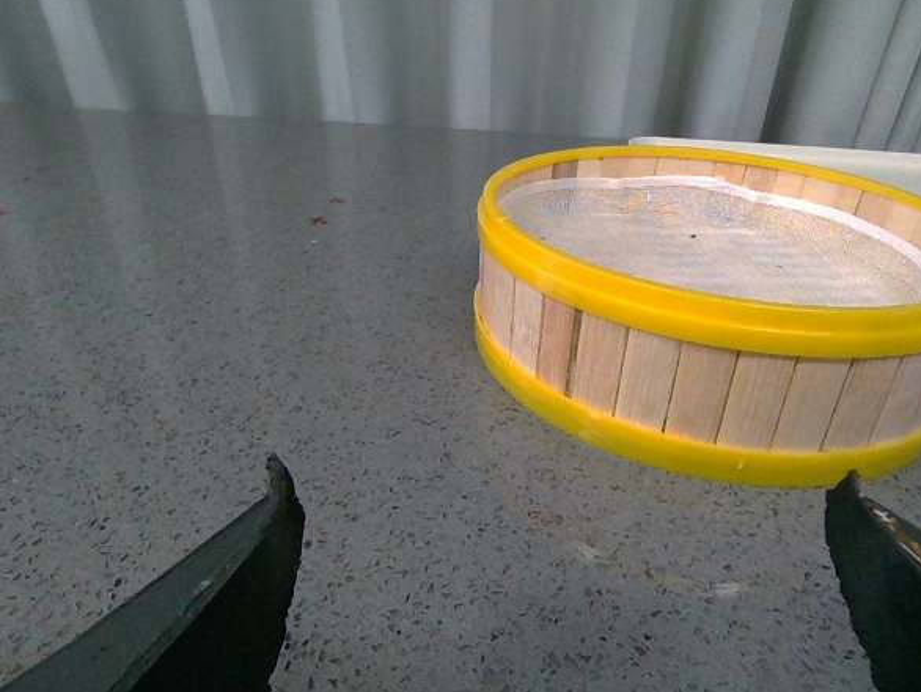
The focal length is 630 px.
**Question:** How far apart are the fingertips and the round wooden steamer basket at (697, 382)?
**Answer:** Around 117 millimeters.

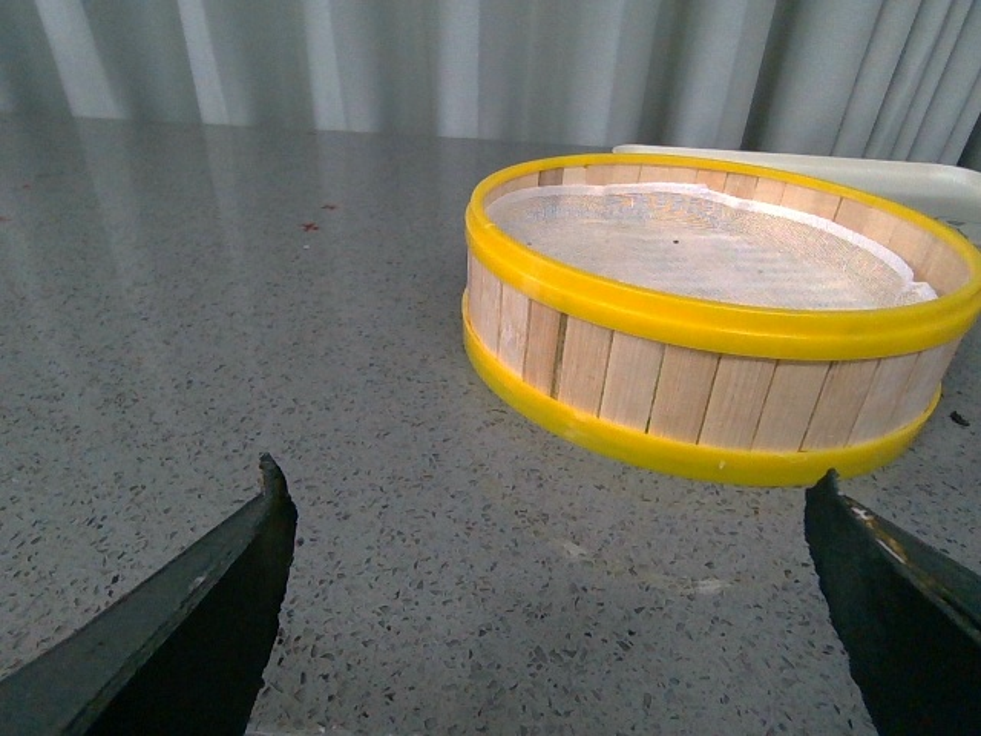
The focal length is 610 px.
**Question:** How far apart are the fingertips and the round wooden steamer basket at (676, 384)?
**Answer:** Around 117 millimeters.

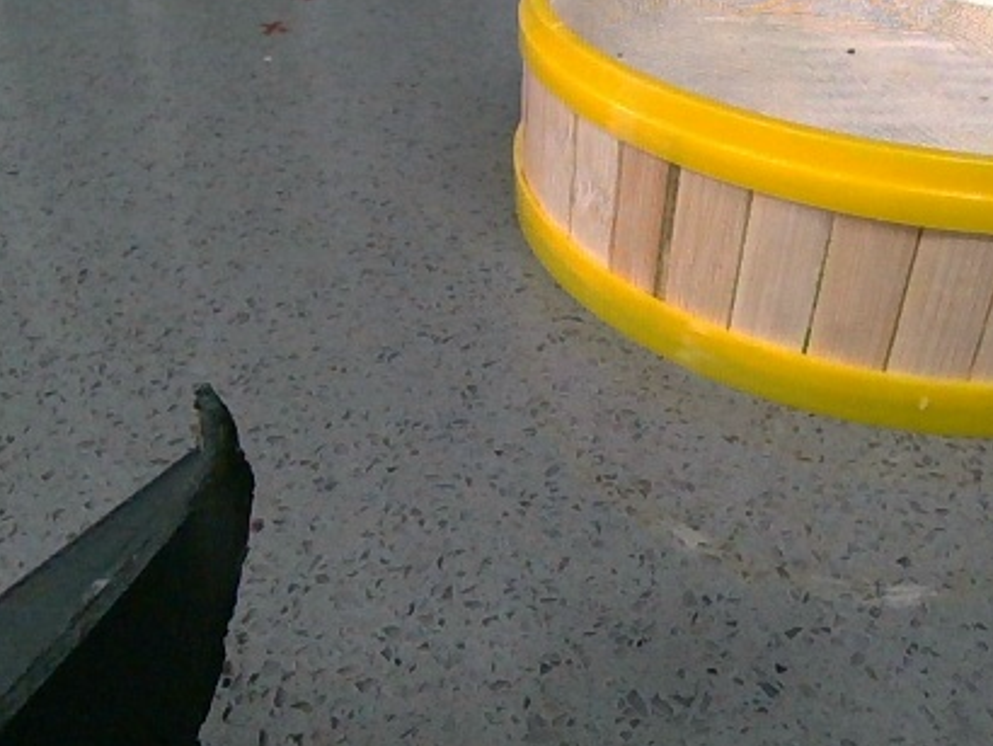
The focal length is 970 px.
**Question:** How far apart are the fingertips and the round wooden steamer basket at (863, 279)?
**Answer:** Around 118 millimeters.

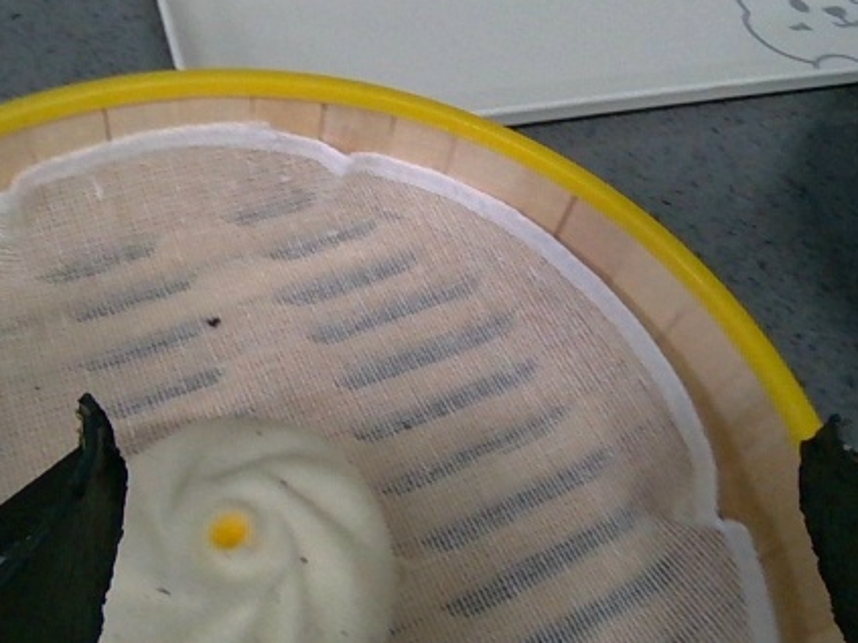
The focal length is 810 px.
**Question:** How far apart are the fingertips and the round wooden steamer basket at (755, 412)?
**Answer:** Around 93 millimeters.

